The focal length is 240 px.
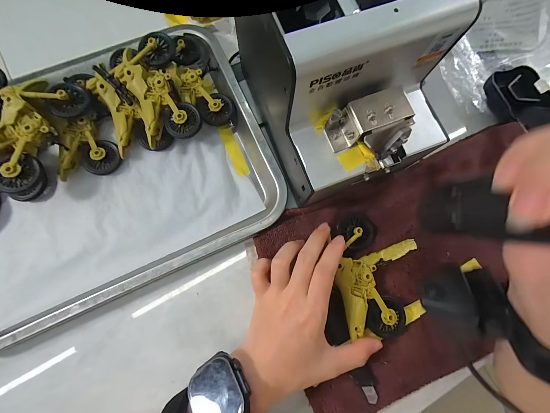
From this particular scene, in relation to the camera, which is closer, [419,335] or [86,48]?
[419,335]

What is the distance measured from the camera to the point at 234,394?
0.178 meters

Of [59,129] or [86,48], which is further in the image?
[86,48]

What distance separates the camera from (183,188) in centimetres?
26.7

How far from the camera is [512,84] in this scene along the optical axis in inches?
10.83

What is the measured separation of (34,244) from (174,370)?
192mm

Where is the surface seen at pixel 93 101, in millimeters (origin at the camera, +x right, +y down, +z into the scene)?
(-193, -112, 255)

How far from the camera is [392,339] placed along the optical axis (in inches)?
9.02

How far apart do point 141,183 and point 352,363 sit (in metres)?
0.273

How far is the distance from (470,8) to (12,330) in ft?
1.430

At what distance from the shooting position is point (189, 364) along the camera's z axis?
230 millimetres

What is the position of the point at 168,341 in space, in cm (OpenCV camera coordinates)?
(-10.4, 13.2, 23.4)

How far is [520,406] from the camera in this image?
189 millimetres

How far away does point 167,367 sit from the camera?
232mm

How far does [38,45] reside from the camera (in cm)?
33.2

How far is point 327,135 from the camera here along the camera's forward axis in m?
0.194

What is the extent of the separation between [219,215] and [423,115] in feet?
0.700

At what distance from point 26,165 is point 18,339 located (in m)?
0.158

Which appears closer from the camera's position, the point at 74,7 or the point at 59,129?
the point at 59,129

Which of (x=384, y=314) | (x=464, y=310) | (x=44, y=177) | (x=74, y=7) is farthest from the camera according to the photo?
(x=74, y=7)

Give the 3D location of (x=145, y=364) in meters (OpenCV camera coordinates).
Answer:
(-0.127, 0.156, 0.236)

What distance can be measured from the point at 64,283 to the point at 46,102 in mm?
178

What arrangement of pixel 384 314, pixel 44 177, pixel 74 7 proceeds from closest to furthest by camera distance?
pixel 384 314 < pixel 44 177 < pixel 74 7
